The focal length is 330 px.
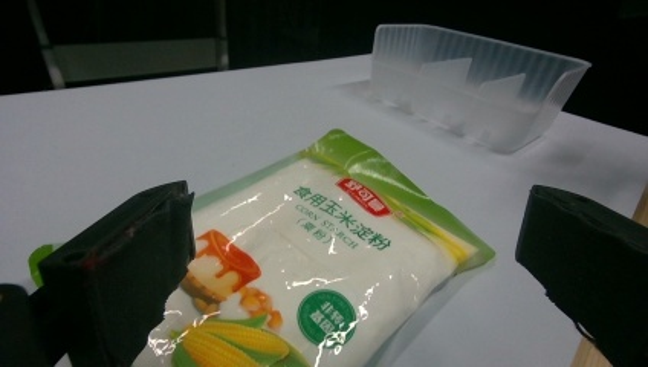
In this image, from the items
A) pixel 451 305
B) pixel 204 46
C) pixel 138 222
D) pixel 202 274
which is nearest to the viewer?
pixel 138 222

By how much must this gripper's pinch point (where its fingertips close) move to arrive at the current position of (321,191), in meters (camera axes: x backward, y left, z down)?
(-0.101, 0.011, -0.002)

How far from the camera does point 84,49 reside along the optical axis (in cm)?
145.2

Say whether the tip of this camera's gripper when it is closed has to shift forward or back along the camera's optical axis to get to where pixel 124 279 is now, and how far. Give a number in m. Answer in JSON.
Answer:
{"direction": "back", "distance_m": 0.054}

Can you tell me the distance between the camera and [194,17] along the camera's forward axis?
176.7cm

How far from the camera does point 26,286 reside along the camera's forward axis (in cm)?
16.9

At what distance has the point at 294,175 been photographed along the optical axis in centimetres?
22.7

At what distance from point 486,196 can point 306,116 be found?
21.3 cm

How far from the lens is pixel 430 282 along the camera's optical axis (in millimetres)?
177

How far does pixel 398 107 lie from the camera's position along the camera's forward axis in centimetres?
44.6

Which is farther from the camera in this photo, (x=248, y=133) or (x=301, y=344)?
(x=248, y=133)

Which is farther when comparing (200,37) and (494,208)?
(200,37)

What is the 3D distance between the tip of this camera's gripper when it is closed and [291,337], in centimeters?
6.1

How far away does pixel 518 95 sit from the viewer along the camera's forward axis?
0.437 m

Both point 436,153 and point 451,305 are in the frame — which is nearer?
point 451,305

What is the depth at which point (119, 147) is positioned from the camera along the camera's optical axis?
291 mm

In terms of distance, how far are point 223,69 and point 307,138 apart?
5.448 feet

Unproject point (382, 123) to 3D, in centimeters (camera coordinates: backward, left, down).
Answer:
(-40.3, -7.1, -7.4)

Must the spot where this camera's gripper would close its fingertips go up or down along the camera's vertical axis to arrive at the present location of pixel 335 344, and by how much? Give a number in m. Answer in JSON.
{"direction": "down", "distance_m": 0.058}

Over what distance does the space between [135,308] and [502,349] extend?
0.177m

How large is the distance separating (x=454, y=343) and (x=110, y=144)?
0.309 m

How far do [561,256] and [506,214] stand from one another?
22.0cm

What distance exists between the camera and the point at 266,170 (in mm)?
229

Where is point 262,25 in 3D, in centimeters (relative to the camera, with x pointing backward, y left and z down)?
(-238.4, 44.8, -114.4)

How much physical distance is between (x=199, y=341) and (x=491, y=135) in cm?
35.1

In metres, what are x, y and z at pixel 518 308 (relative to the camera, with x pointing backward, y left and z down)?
(-0.193, -0.114, 0.073)

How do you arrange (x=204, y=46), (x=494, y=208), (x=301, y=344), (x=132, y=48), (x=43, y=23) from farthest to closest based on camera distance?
(x=204, y=46)
(x=132, y=48)
(x=43, y=23)
(x=494, y=208)
(x=301, y=344)
